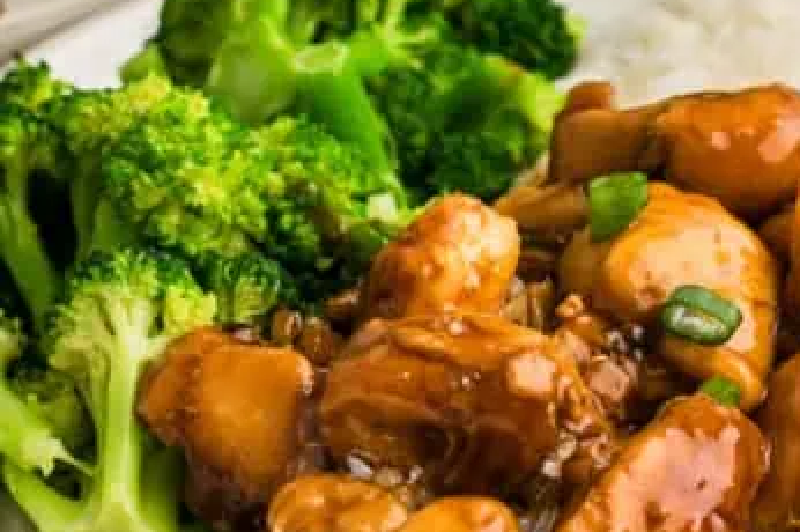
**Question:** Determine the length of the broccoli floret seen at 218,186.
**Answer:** about 2.4 inches

